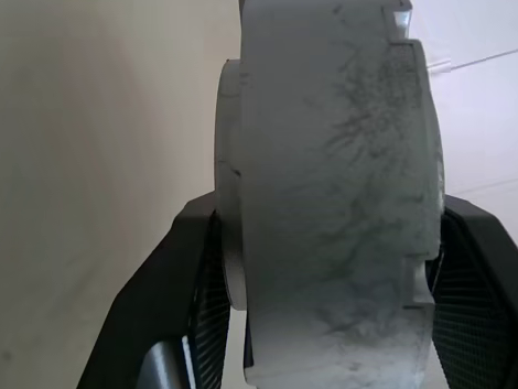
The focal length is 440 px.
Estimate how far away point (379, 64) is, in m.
0.073
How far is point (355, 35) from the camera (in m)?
0.076
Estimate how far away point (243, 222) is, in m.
0.068
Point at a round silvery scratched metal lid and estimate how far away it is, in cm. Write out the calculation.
Location: (342, 166)
Opposite edges: (238, 189), (441, 182)
Size in pixels = sqrt((441 - 238)**2 + (189 - 182)**2) = 203 px
True size ~ 3.1 cm
Depth = focal length * true size / size in pixels = 440 * 3.1 / 203 = 6.7 cm
